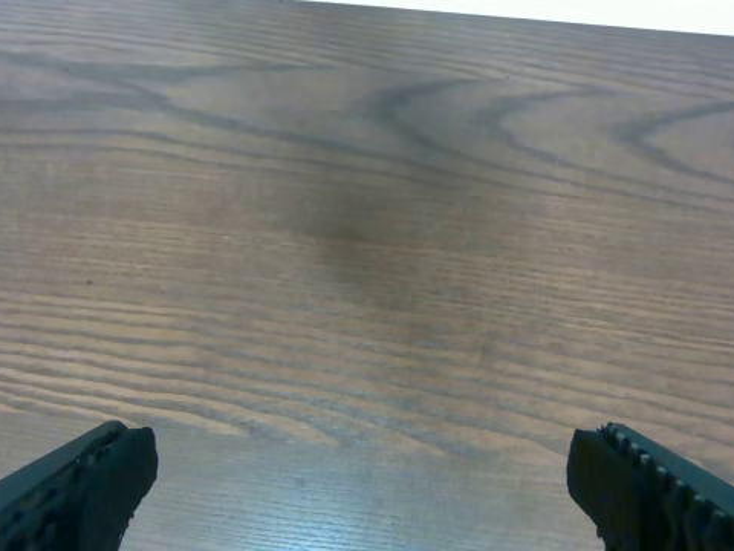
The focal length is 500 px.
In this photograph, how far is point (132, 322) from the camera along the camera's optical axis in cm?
34.9

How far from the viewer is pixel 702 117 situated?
1.283ft

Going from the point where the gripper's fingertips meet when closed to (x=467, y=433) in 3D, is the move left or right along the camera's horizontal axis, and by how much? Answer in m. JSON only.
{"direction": "right", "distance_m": 0.067}

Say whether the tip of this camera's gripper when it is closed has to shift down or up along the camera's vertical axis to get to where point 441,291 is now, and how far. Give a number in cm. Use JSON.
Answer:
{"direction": "up", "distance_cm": 2.3}

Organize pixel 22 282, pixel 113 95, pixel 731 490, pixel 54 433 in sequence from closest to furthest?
pixel 731 490
pixel 54 433
pixel 22 282
pixel 113 95

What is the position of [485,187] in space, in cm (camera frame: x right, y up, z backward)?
(8.9, 6.6, -37.6)

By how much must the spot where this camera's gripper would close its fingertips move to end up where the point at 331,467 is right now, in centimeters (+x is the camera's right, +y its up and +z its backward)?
(-2.2, -9.1, -22.8)

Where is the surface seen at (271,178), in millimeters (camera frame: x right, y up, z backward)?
(-73, 74, -378)

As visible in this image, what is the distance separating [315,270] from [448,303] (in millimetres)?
98

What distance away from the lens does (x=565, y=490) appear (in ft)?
1.048

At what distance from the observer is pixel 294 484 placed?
1.052 ft

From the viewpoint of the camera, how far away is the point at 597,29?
412mm

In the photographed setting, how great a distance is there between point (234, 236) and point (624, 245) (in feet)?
0.940

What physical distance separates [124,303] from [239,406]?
11.2cm

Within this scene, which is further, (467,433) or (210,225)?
(210,225)

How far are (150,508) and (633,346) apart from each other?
0.341m

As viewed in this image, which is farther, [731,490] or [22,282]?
[22,282]

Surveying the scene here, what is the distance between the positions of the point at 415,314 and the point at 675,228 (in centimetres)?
20.6

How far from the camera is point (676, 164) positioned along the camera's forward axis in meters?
0.380

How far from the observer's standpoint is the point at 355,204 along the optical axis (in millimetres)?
372

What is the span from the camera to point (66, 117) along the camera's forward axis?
392 mm

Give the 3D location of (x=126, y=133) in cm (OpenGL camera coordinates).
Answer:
(-18.9, 11.1, -38.7)

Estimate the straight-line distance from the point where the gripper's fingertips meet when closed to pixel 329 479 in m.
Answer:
0.248

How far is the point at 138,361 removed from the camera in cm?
34.1

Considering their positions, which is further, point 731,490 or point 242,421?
point 242,421

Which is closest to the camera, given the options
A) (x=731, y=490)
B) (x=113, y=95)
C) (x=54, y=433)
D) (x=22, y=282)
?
(x=731, y=490)

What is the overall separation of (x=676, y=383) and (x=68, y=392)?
0.416 meters
